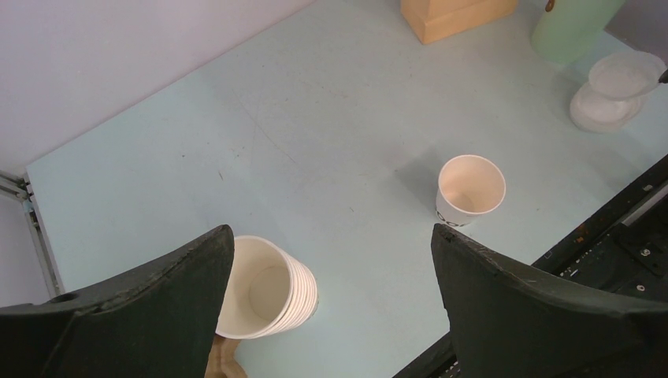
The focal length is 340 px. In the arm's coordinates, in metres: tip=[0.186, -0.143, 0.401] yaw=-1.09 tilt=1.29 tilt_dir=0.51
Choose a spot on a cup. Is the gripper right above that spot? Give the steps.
Cup: at (472, 181)
Where the gripper would land: (361, 305)
Error right in the picture ≈ 0.176 m
Error up in the picture ≈ 0.173 m
Picture right, in the arm's axes = (cos(yaw), sin(yaw)) = (cos(-1.09), sin(-1.09)) = (0.462, -0.887)
Picture up, in the arm's axes = (-sin(yaw), cos(yaw)) = (0.887, 0.462)
Move = error right · picture right + error up · picture up = 0.176 · (0.462, -0.887) + 0.173 · (0.887, 0.462) = (0.235, -0.076) m
Goal = tip + move = (0.186, -0.143) + (0.235, -0.076) = (0.421, -0.219) m
Length of the move = √(0.235² + (-0.076)²) = 0.247 m
Lined up (within 0.02 m)? 0.247 ≥ 0.02, so no
